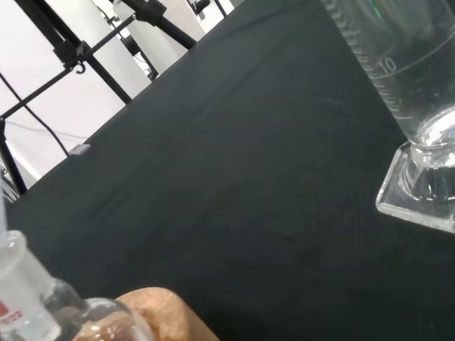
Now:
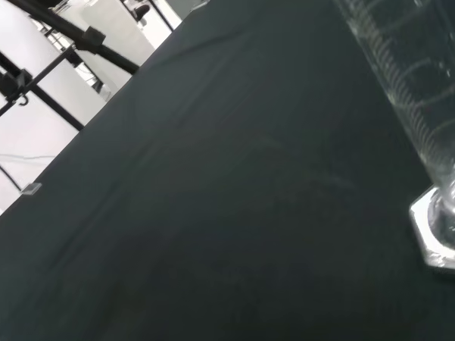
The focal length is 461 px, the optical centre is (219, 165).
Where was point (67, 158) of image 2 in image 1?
[116, 123]
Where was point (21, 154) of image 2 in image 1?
[73, 133]
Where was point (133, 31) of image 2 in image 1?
[192, 22]
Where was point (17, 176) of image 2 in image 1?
hidden
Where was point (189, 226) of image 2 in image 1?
[237, 182]
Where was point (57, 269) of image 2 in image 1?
[98, 219]
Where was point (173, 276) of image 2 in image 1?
[217, 228]
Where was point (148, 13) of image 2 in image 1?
[207, 7]
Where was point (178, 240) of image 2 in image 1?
[224, 194]
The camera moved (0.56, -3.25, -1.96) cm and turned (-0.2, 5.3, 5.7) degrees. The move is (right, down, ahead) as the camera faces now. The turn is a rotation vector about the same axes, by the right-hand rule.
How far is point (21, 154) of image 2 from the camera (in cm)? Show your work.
In image 1: (73, 133)
Lens distortion: small
Without the rotation = (73, 133) rotated by (0.2, -5.3, -5.7) degrees = (22, 148)
Parallax in y = 148 - 154 = -6 px, too small to triangulate
Estimated depth ≈ 217.5 cm
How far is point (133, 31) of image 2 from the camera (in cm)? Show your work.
In image 1: (192, 22)
Lens distortion: small
Without the rotation = (192, 22) rotated by (0.2, -5.3, -5.7) degrees = (134, 24)
Parallax in y = 24 - 31 = -7 px, too small to triangulate
Estimated depth ≈ 277.9 cm
